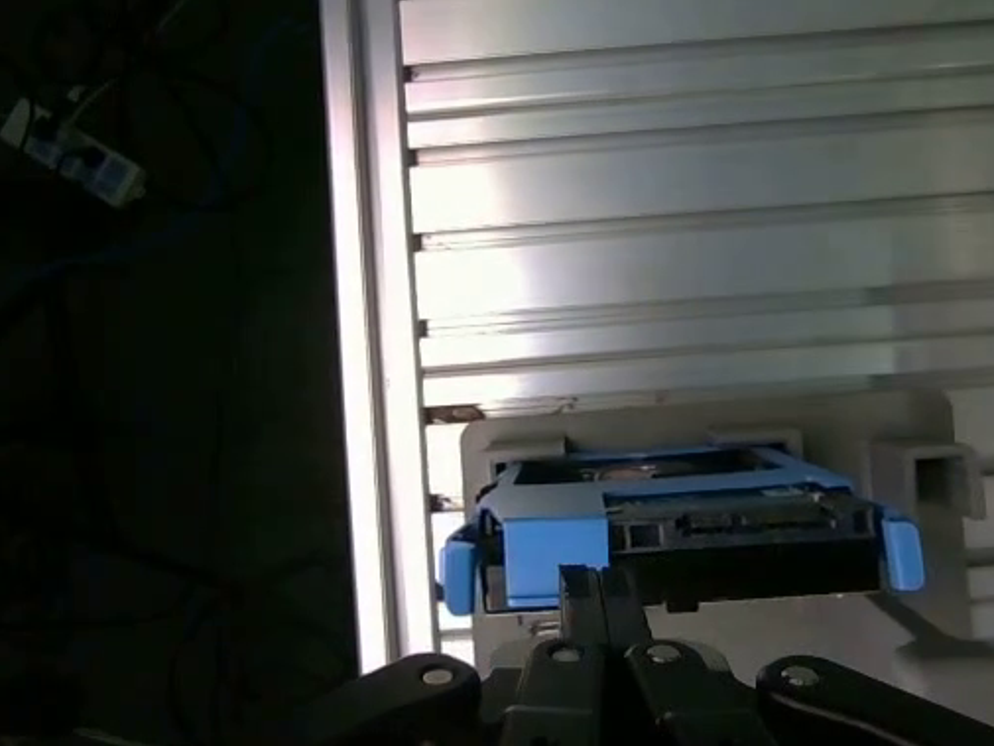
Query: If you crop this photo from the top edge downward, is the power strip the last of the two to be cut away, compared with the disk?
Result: no
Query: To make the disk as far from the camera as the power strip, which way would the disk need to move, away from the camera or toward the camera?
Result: away from the camera
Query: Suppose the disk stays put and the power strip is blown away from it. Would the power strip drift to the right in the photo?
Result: no
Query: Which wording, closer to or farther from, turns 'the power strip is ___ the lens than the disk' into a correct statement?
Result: farther from
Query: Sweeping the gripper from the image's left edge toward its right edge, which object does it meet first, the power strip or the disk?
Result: the power strip
